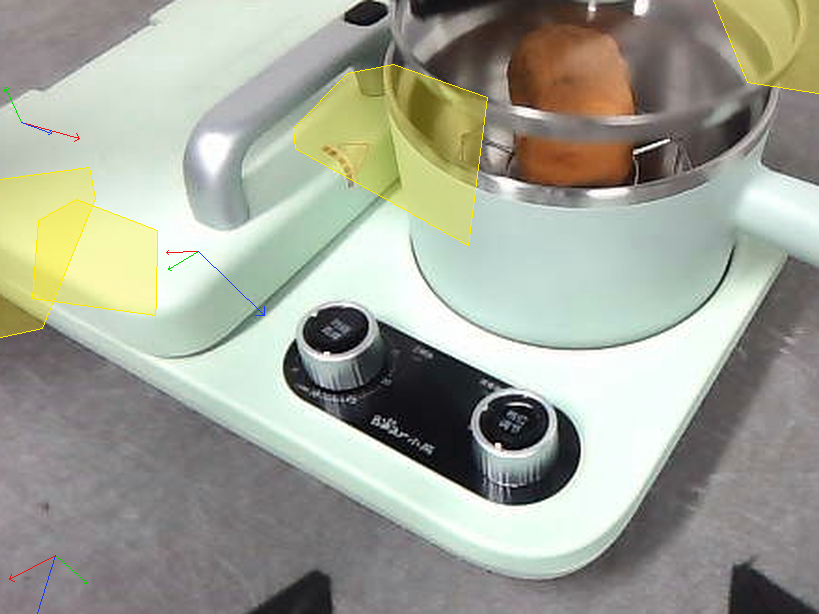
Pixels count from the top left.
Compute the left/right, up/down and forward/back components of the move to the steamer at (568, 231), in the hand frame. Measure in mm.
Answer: Right 15 mm, up 17 mm, forward 203 mm
